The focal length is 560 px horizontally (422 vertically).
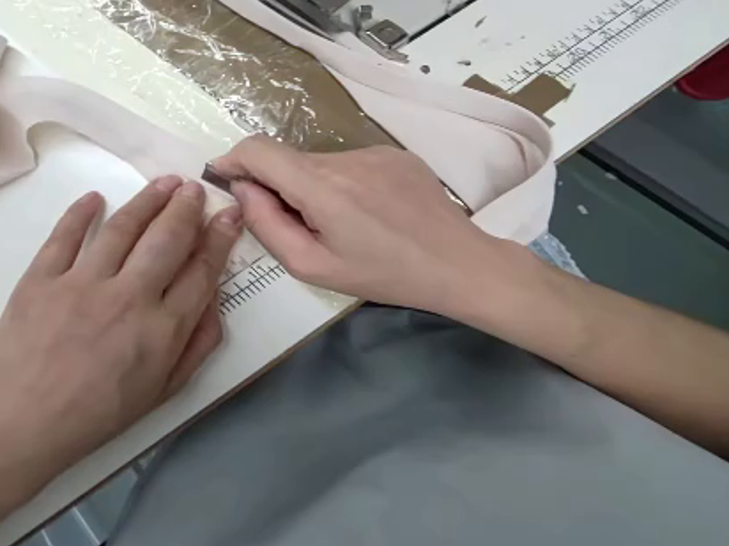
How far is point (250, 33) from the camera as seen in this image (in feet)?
0.881

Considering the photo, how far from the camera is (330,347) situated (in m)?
0.406

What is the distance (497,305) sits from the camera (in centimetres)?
24.9

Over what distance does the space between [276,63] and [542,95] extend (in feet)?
0.464

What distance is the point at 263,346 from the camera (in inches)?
11.33

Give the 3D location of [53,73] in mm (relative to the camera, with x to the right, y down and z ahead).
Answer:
(-158, -131, 244)

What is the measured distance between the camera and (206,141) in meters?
0.272

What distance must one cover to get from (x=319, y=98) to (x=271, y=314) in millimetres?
145

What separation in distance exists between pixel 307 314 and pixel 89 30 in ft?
0.743

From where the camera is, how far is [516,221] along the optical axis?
29.9 centimetres

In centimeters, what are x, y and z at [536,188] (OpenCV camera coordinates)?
(7.9, -5.5, 29.8)

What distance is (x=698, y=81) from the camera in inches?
45.88

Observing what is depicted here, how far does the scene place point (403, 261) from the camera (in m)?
0.231

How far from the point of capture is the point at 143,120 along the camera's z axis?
25.9cm

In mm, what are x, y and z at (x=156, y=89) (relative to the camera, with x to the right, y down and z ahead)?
(-103, -122, 261)
